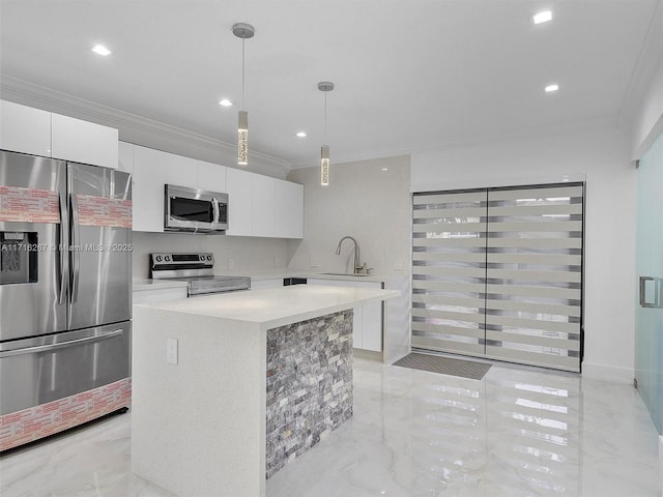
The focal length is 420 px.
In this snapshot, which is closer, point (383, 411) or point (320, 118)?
point (383, 411)

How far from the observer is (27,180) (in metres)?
2.62

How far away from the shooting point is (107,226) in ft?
10.0

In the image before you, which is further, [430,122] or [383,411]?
[430,122]

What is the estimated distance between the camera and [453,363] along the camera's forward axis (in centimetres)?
456

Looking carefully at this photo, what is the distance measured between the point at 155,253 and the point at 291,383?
255 cm

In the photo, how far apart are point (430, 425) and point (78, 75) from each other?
3.57 meters

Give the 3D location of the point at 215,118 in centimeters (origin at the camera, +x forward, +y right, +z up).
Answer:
(403, -111, 124)

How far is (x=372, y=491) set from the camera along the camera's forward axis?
2.17 metres

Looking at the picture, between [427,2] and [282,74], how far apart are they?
1199mm

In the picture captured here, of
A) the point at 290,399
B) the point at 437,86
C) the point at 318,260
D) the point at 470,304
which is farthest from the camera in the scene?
the point at 318,260

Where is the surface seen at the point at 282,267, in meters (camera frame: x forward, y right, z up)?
(6.11, -0.71, -0.28)

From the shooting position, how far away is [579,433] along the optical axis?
9.43 ft

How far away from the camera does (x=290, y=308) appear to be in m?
2.19

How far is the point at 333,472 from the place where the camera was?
7.73 ft

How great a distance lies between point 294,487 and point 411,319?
10.4 feet

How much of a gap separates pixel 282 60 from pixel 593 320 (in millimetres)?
3717

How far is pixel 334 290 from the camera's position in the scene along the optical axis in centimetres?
311

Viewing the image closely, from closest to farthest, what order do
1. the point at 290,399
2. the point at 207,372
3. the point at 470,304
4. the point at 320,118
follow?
the point at 207,372 < the point at 290,399 < the point at 320,118 < the point at 470,304

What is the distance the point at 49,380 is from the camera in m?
2.74

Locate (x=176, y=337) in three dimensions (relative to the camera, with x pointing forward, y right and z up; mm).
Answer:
(2123, -781, -447)

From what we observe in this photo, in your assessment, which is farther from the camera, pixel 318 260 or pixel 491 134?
pixel 318 260

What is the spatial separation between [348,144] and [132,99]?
239 cm
